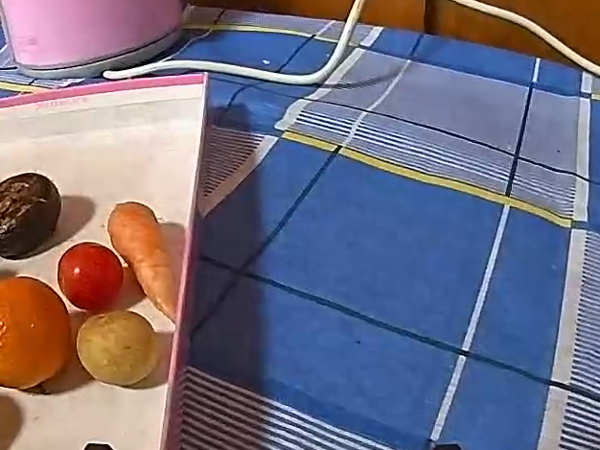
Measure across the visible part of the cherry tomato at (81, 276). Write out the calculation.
Actual span: about 2.5 cm
Edge pixels: (57, 276), (123, 276)
Span in the image = 123 - 57 = 66 px
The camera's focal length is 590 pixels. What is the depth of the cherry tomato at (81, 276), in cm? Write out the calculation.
Distance = focal length * actual span / span in the image = 590 * 2.5 / 66 = 22.3 cm
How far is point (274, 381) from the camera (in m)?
0.207
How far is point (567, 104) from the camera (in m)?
0.362
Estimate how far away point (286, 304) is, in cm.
23.5
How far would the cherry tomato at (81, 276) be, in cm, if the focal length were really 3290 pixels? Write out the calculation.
Distance = focal length * actual span / span in the image = 3290 * 2.5 / 66 = 124.6 cm
